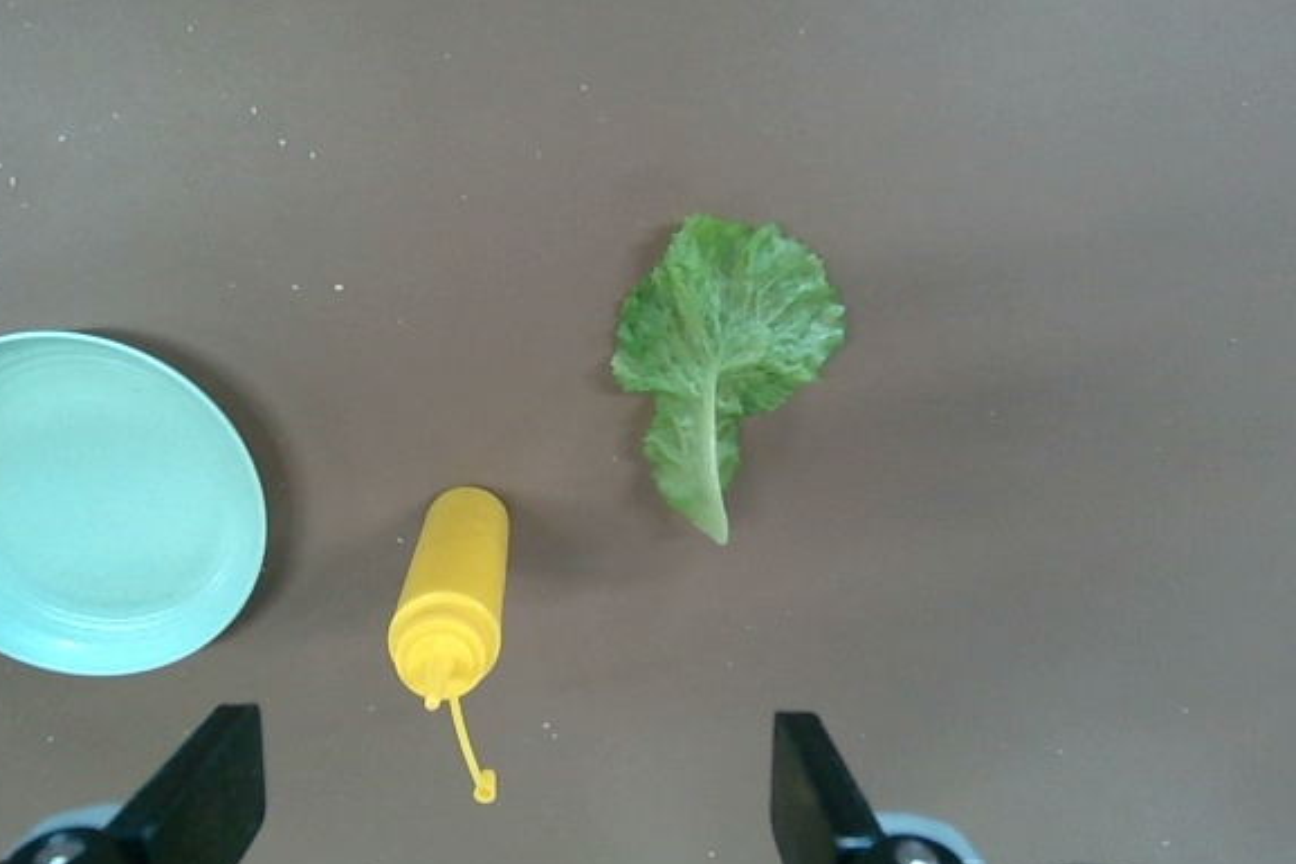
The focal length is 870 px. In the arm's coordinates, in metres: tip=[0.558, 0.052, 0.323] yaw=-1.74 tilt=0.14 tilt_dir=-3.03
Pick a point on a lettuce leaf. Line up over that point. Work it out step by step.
Lettuce leaf: pixel (728, 326)
Going straight down, the gripper lands at: (533, 376)
Error right in the image ≈ 0.104 m
Error up in the image ≈ 0.028 m
Image right, in the arm's axes = (cos(yaw), sin(yaw)) = (cos(-1.74), sin(-1.74)) = (-0.168, -0.986)
Image up, in the arm's axes = (-sin(yaw), cos(yaw)) = (0.986, -0.168)
Move = error right · image right + error up · image up = 0.104 · (-0.168, -0.986) + 0.028 · (0.986, -0.168) = (0.010, -0.107) m
New position = tip + move = (0.558, 0.052) + (0.010, -0.107) = (0.568, -0.055) m
Length of the move = √(0.010² + (-0.107)²) = 0.107 m
Lined up already (within 0.02 m)? 0.107 ≥ 0.02, so no
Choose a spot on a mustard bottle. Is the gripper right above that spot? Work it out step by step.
Mustard bottle: pixel (445, 633)
Going straight down, the gripper lands at: (533, 376)
Error right in the image ≈ -0.036 m
Error up in the image ≈ -0.073 m
Image right, in the arm's axes = (cos(yaw), sin(yaw)) = (cos(-1.74), sin(-1.74)) = (-0.168, -0.986)
Image up, in the arm's axes = (-sin(yaw), cos(yaw)) = (0.986, -0.168)
Move = error right · image right + error up · image up = -0.036 · (-0.168, -0.986) + (-0.073) · (0.986, -0.168) = (-0.066, 0.048) m
New position = tip + move = (0.558, 0.052) + (-0.066, 0.048) = (0.492, 0.100) m
Length of the move = √((-0.066)² + 0.048²) = 0.082 m
Lined up (within 0.02 m)? 0.082 ≥ 0.02, so no
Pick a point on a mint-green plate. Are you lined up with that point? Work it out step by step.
Mint-green plate: pixel (75, 517)
Going straight down, the gripper lands at: (533, 376)
Error right in the image ≈ -0.257 m
Error up in the image ≈ -0.073 m
Image right, in the arm's axes = (cos(yaw), sin(yaw)) = (cos(-1.74), sin(-1.74)) = (-0.168, -0.986)
Image up, in the arm's axes = (-sin(yaw), cos(yaw)) = (0.986, -0.168)
Move = error right · image right + error up · image up = -0.257 · (-0.168, -0.986) + (-0.073) · (0.986, -0.168) = (-0.029, 0.266) m
New position = tip + move = (0.558, 0.052) + (-0.029, 0.266) = (0.529, 0.318) m
Length of the move = √((-0.029)² + 0.266²) = 0.268 m
Lined up (within 0.02 m)? 0.268 ≥ 0.02, so no
